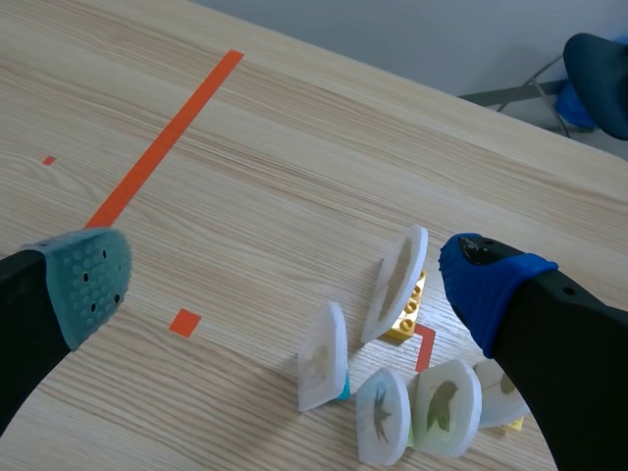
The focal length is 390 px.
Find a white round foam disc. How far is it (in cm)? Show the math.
Location: (402, 265)
Edge pixels: (378, 335), (415, 225)
Apparent size = √((415 − 378)² + (335 − 225)²) = 116 px
Actual size ≈ 9.1 cm
Distance from the camera = focal length × actual size ÷ apparent size = 390 × 9.1 ÷ 116 = 30.6 cm
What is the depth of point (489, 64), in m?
1.283
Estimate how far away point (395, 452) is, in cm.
23.0
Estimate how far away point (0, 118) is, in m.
0.390
